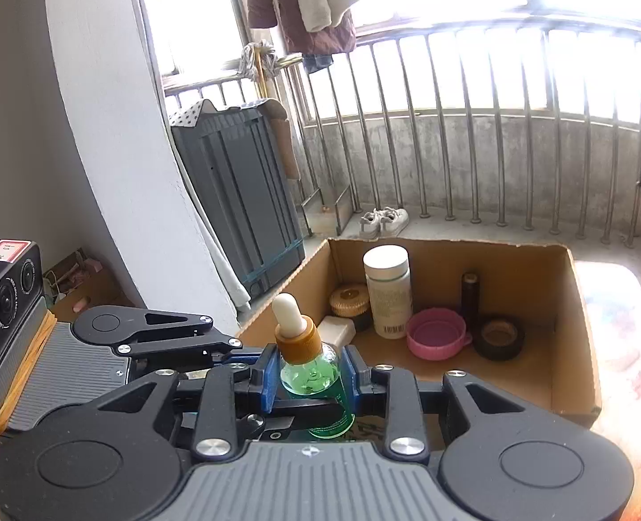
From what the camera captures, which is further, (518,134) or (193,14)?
(193,14)

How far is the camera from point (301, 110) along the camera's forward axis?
1.931m

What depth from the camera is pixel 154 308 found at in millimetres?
917

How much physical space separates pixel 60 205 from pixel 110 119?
0.609 m

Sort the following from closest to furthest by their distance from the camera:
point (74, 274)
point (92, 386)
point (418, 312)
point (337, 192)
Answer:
1. point (92, 386)
2. point (418, 312)
3. point (74, 274)
4. point (337, 192)

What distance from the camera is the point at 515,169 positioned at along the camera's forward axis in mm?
1370

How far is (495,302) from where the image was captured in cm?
36.6

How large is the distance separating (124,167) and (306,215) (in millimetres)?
1208

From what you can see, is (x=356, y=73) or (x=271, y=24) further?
(x=356, y=73)

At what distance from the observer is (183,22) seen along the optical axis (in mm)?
1484

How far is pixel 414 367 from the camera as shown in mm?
359

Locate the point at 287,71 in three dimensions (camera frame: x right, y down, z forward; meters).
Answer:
(-0.194, -1.172, 1.831)

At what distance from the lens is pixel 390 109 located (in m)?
1.600

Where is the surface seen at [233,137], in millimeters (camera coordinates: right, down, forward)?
(-318, -458, 1150)

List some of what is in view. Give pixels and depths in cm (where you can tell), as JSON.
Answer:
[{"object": "cardboard box", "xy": [580, 323], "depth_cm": 22.1}, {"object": "tabletop", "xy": [634, 323]}, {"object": "pink lid", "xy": [436, 334], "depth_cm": 38.6}, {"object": "pale block", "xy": [336, 331], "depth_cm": 40.2}, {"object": "green dropper bottle", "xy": [308, 359], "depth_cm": 14.9}, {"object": "white-capped bottle", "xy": [386, 294], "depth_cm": 37.3}]

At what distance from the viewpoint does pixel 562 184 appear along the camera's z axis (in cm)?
124.0

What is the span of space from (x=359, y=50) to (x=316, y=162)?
76.8 centimetres

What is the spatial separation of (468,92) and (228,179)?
1.140 metres
